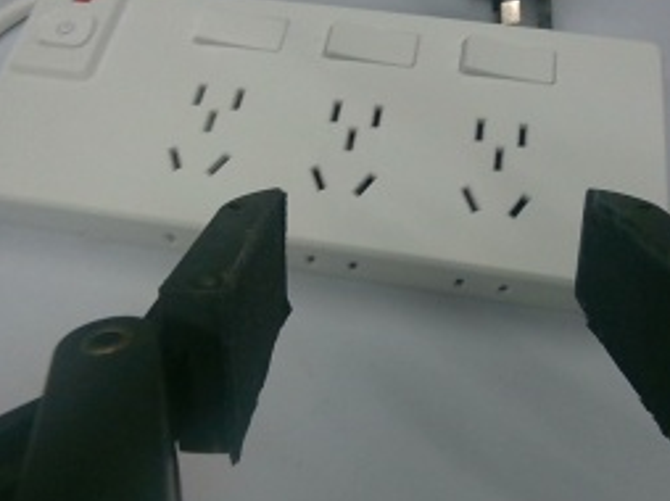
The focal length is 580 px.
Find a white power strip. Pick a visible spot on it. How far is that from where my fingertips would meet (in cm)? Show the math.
Where the fingertips would meet: pixel (427, 230), depth ≈ 11.2 cm
White power strip: pixel (433, 127), depth ≈ 17.3 cm
Ahead = object depth − fingertip depth = 17.3 − 11.2 = 6.1 cm
Right of the fingertips ≈ 0.7 cm
Down from the fingertips ≈ -2.7 cm
Total distance = √(ahead² + right² + down²) = √(6.1² + 0.7² + (-2.7)²) = 6.7 cm
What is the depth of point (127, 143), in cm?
17.5
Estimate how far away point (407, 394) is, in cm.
16.4
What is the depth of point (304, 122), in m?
0.175
